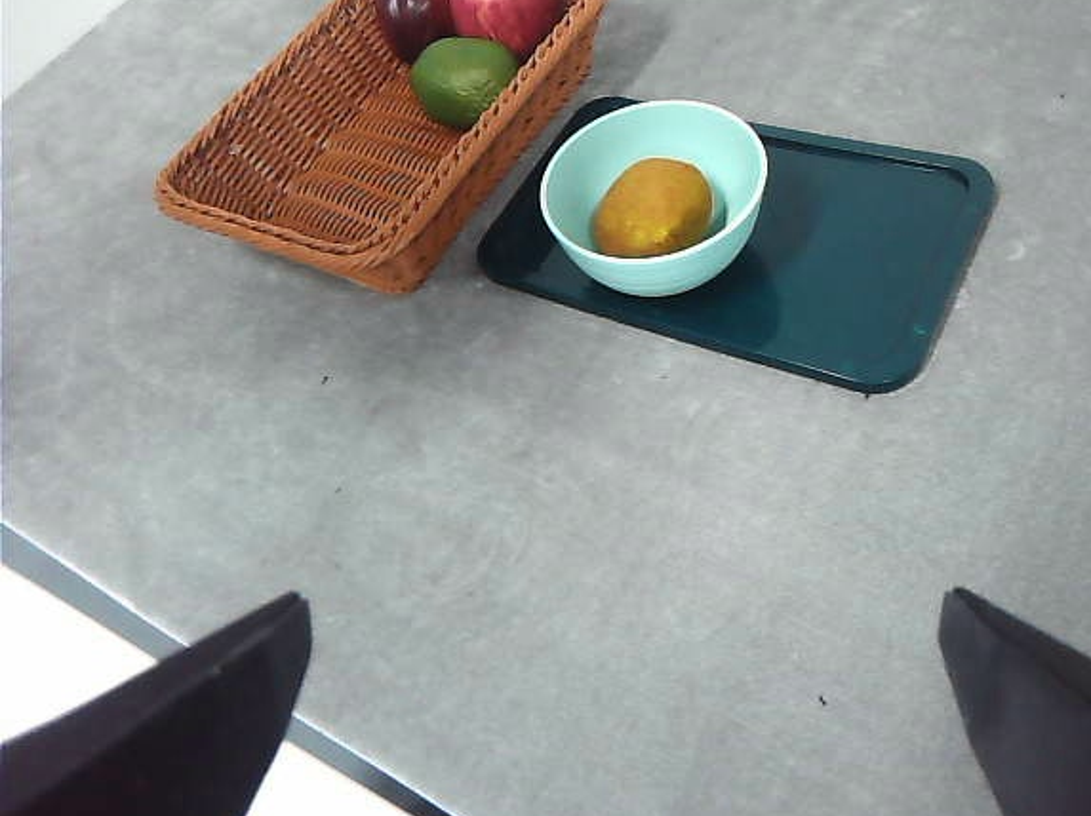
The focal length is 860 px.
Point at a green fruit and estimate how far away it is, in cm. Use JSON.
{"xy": [461, 77], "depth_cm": 53.7}
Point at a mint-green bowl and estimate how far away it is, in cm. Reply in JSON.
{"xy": [733, 149], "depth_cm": 46.5}
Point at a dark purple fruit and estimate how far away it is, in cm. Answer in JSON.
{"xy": [414, 4], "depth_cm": 57.5}
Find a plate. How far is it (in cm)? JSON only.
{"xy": [867, 244], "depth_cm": 47.3}
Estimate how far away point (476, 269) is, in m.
0.52
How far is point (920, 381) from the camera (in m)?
0.42
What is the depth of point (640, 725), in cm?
35.9
